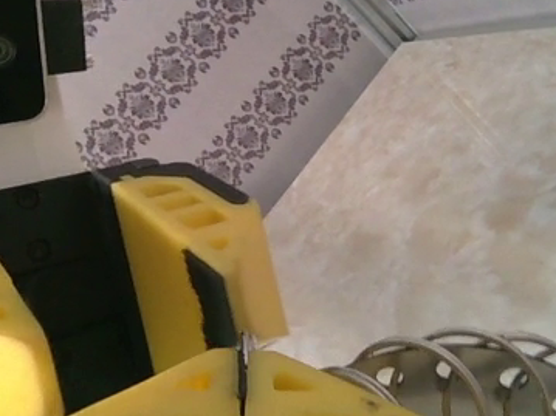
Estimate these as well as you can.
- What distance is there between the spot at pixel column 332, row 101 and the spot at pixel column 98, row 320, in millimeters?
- 699 millimeters
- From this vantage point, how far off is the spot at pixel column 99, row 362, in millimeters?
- 174 millimeters
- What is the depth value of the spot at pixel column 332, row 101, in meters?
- 0.839 meters
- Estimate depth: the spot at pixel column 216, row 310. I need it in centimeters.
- 12.0 centimeters
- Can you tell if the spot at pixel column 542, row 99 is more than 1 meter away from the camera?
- no
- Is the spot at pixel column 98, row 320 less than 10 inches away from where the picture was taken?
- yes
